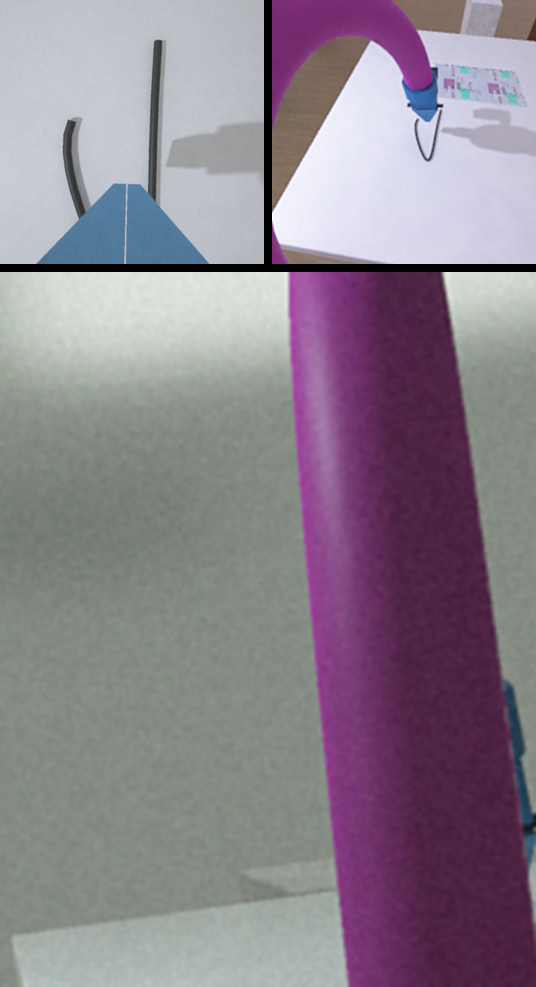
Q1. In this picture, how far from the camera is the point at (100, 144)? I need it in inches.
A1. approx. 5.4 inches

Q2. Compare the point at (78, 98) with the point at (253, 235): which one is closer to the camera?
A2. the point at (78, 98)

Q3. Where along the depth axis is the point at (154, 36), counting from the camera? I need it in inches.
A3. approx. 5.6 inches

Q4. What distance separates the point at (179, 52) from the camera? I need it in inches.
A4. approx. 5.7 inches

Q5. What's the depth of the point at (184, 108) in this frame? I need it in inches.
A5. approx. 5.8 inches

Q6. For this image, determine the depth of the point at (237, 3). I need it in inches.
A6. approx. 6.1 inches

Q7. Give me the direct distance from the point at (253, 235) to the point at (237, 3). I need it in inches.
A7. approx. 7.3 inches

